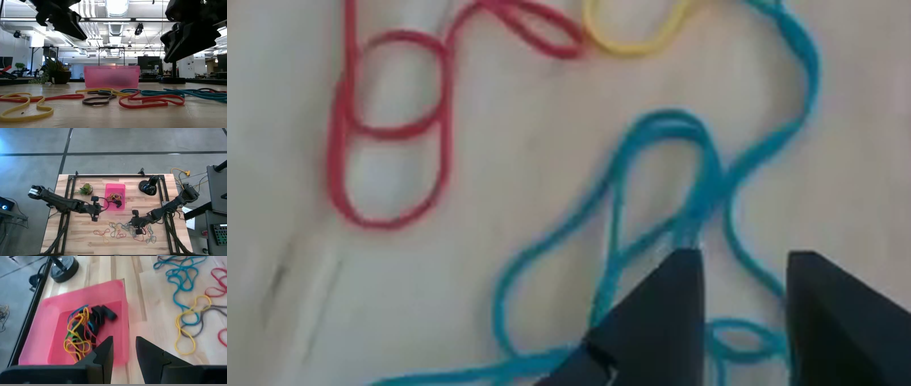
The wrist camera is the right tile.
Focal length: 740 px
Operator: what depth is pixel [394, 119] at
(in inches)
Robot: 7.7 inches from the camera.
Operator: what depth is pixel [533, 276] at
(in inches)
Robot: 6.9 inches from the camera.
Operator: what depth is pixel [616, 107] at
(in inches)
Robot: 7.5 inches from the camera.
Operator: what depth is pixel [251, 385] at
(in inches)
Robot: 6.8 inches from the camera.
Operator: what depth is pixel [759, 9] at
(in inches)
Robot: 7.8 inches from the camera.
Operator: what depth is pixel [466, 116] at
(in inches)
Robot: 7.6 inches from the camera.
